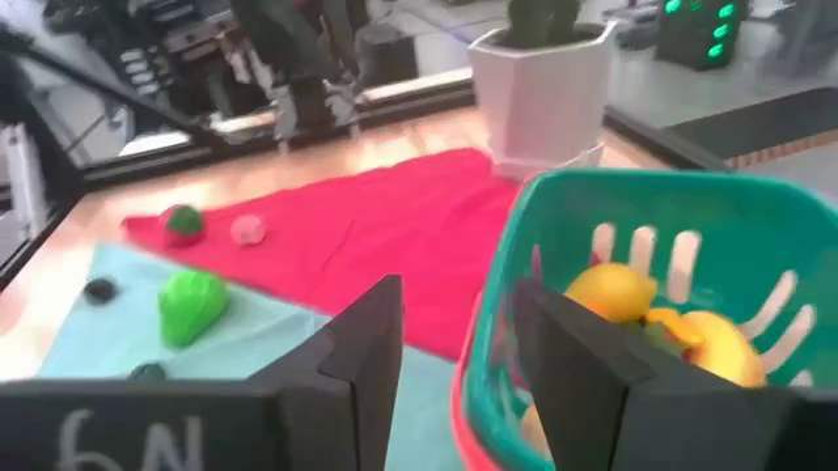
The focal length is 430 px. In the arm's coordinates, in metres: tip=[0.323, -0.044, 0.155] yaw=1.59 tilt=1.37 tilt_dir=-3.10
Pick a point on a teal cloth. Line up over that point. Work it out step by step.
Teal cloth: at (109, 334)
Spot straight below the gripper: below the image
Offset right in the image ~ -0.299 m
Offset up in the image ~ 0.176 m
Image right, in the arm's axes = (cos(yaw), sin(yaw)) = (cos(1.59), sin(1.59)) = (-0.019, 1.000)
Image up, in the arm's axes = (-sin(yaw), cos(yaw)) = (-1.000, -0.019)
Move = offset right * image right + offset up * image up = -0.299 * (-0.019, 1.000) + 0.176 * (-1.000, -0.019) = (-0.170, -0.302) m
Goal = tip + move = (0.323, -0.044) + (-0.170, -0.302) = (0.153, -0.346) m
Distance to move = sqrt((-0.170)**2 + (-0.302)**2) = 0.347 m
Already lined up (within 0.02 m)? 0.347 >= 0.02, so no
